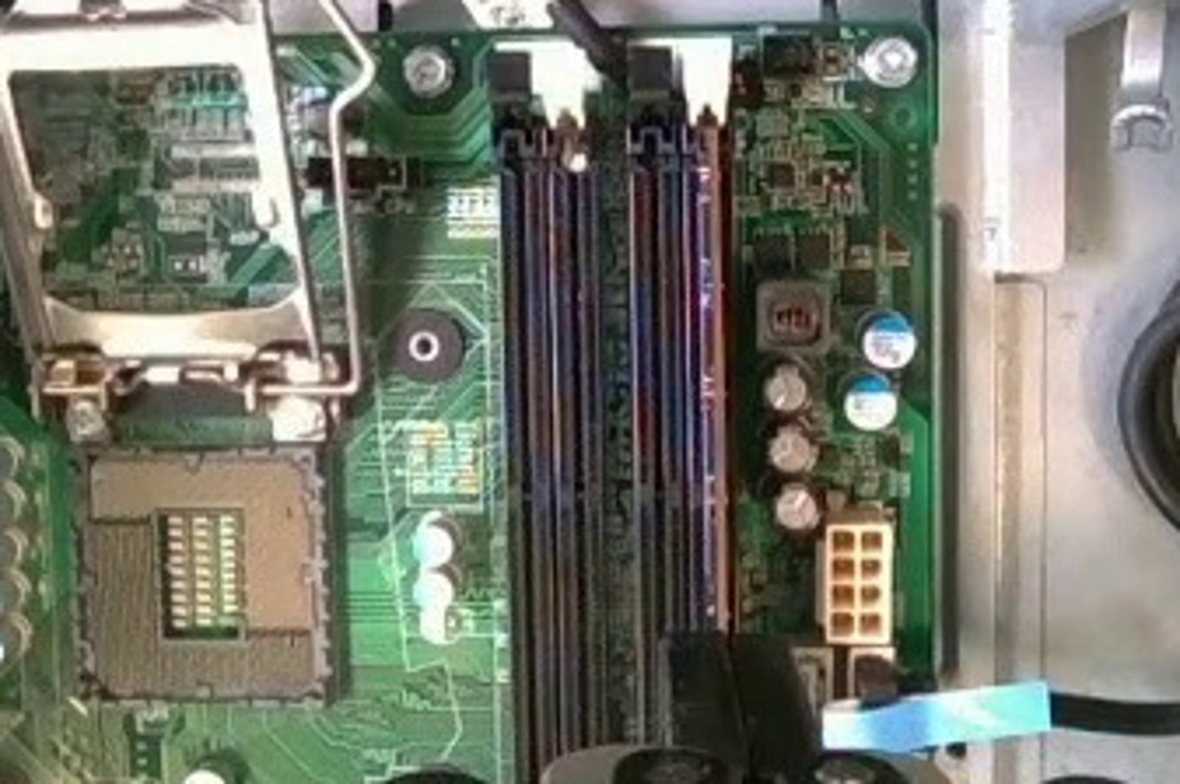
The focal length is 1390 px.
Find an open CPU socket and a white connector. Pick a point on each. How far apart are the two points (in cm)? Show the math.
Open CPU socket: at (194, 565), depth ≈ 22.4 cm
White connector: at (842, 579), depth ≈ 21.0 cm
Gap in the image plane ≈ 10.3 cm
Depth gap = 22.4 − 21.0 = 1.4 cm
Straight-line distance = √(gap in the image plane² + depth gap²) = √(10.3² + 1.4²) = 10.4 cm
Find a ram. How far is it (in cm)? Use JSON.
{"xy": [719, 393], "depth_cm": 20.8}
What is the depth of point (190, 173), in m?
0.220
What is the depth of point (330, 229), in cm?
21.7
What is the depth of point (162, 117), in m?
0.219
